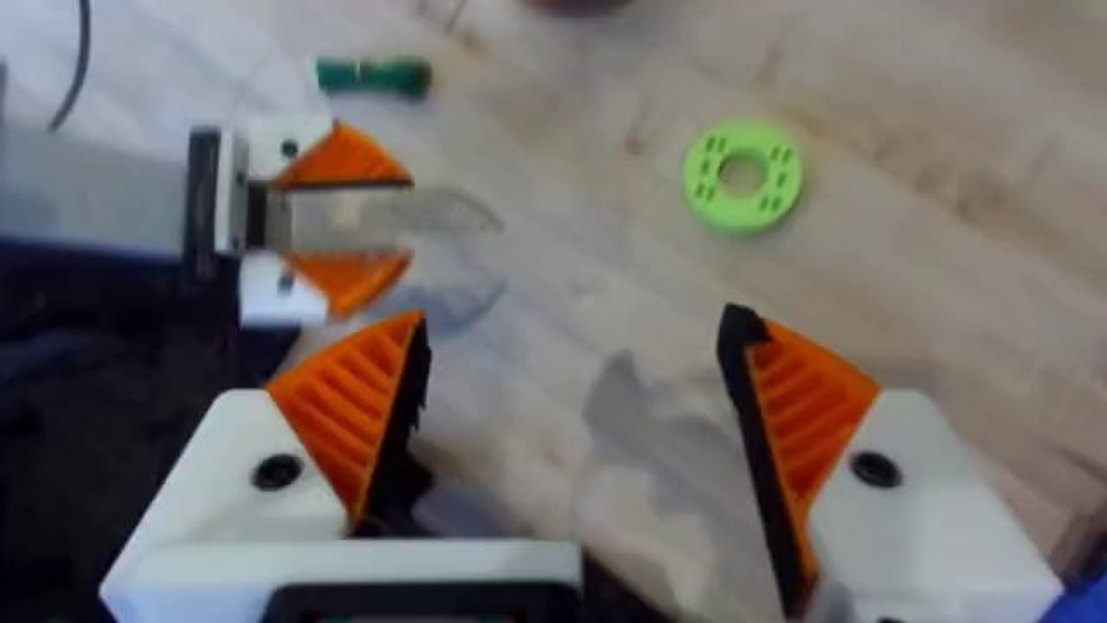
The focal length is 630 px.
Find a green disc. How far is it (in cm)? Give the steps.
Location: (748, 139)
Opposite edges: (684, 176), (801, 176)
Size in pixels = 801 - 684 = 117 px
True size ≈ 8.6 cm
Depth = focal length · true size / size in pixels = 630 · 8.6 / 117 = 46.3 cm
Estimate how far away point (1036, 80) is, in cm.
46.5
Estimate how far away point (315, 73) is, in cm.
57.0
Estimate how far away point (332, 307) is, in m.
0.354
